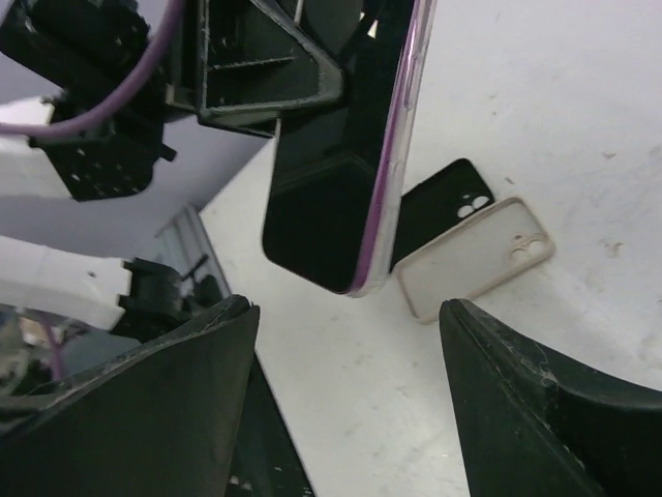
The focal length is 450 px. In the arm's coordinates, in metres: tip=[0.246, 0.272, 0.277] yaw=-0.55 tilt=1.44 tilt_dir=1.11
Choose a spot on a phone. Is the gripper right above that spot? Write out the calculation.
Phone: at (341, 144)
Spot straight below the gripper: (529, 426)
Gap right in the image: about -0.006 m
Gap up in the image: about 0.076 m
Image right, in the arm's axes = (cos(yaw), sin(yaw)) = (cos(-0.55), sin(-0.55)) = (0.853, -0.523)
Image up, in the arm's axes = (-sin(yaw), cos(yaw)) = (0.523, 0.853)
Move = gap right * image right + gap up * image up = -0.006 * (0.853, -0.523) + 0.076 * (0.523, 0.853) = (0.035, 0.068) m
Goal = tip + move = (0.246, 0.272) + (0.035, 0.068) = (0.281, 0.340) m
Distance to move = sqrt(0.035^2 + 0.068^2) = 0.076 m
Lined up (within 0.02 m)? 0.076 >= 0.02, so no
